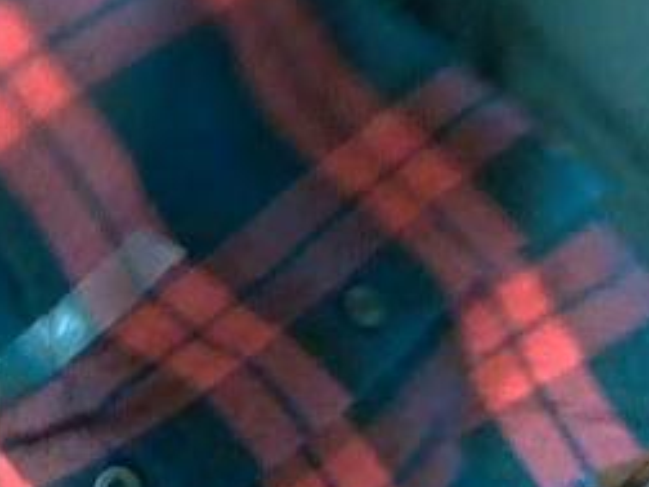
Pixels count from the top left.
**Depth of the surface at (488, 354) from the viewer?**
roughly 24.6 centimetres

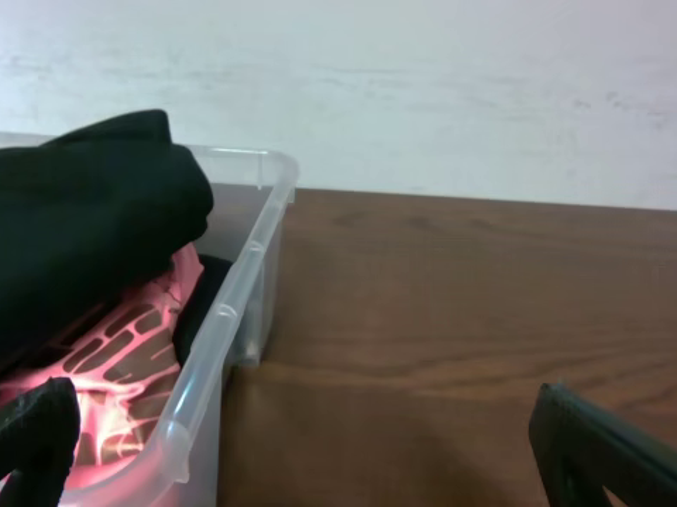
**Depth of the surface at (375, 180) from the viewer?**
roughly 61.0 centimetres

